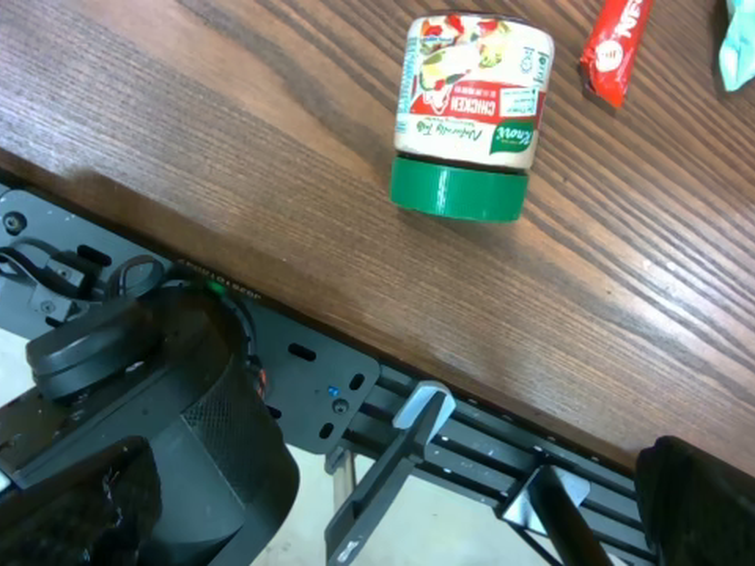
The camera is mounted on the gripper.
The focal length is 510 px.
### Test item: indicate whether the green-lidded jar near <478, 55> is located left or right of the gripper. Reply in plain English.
Horizontally, the green-lidded jar near <478, 55> is offset from the gripper to the right.

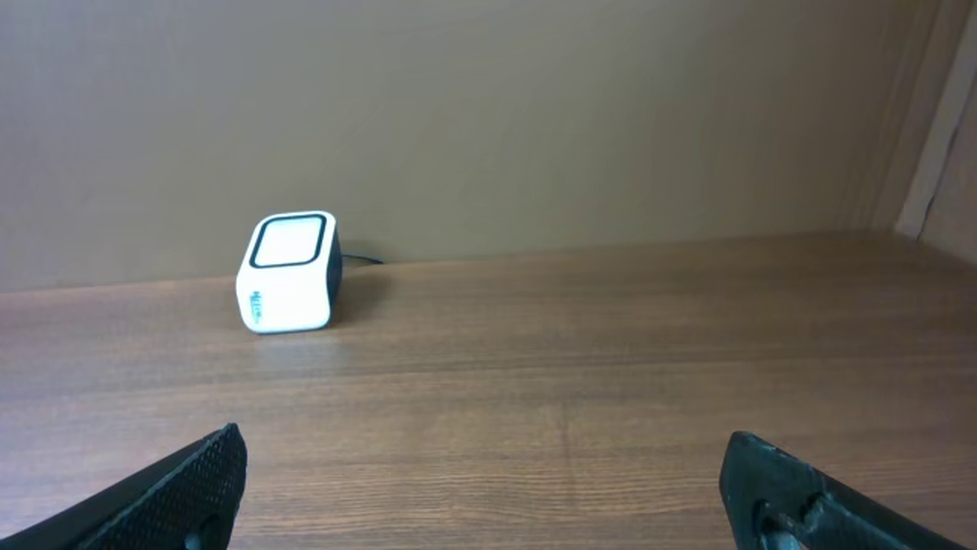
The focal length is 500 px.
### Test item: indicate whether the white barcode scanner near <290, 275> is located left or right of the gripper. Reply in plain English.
Horizontally, the white barcode scanner near <290, 275> is offset from the gripper to the left.

